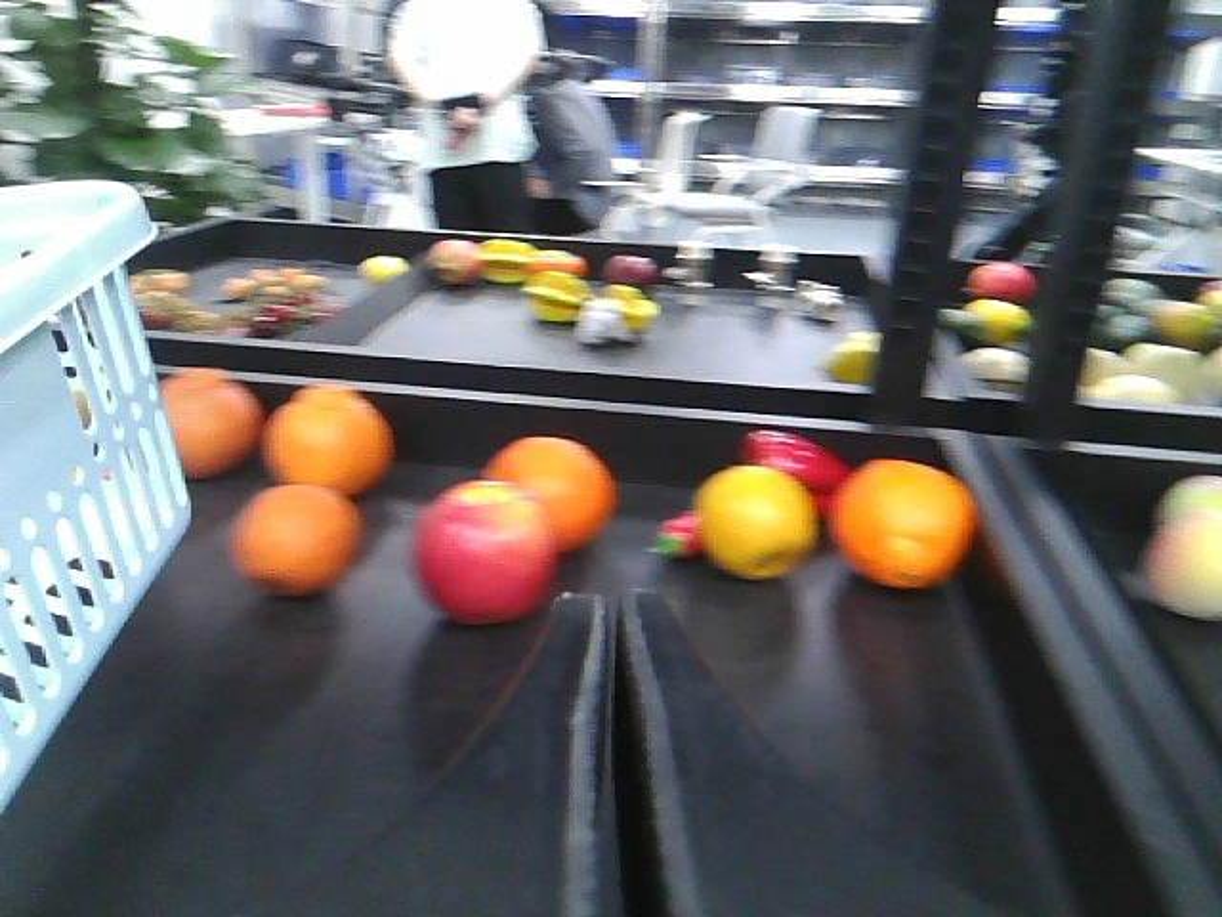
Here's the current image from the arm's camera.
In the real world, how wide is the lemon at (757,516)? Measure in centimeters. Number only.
8.6

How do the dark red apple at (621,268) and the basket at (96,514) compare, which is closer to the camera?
basket

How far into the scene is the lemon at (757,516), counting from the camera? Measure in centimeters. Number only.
67.1

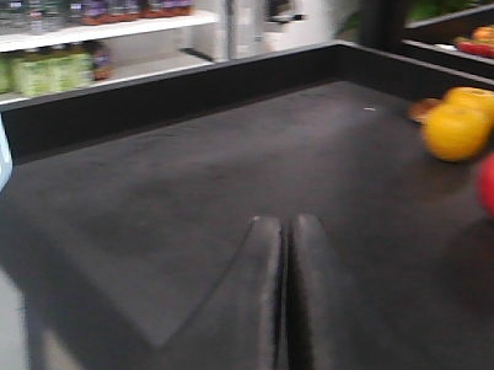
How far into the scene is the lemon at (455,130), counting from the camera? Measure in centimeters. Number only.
83.3

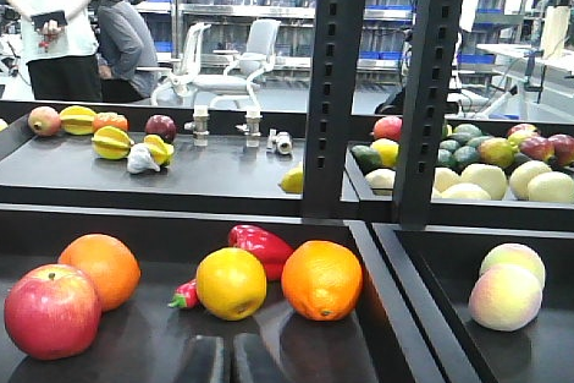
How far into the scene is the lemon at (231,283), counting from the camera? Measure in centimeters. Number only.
67.4

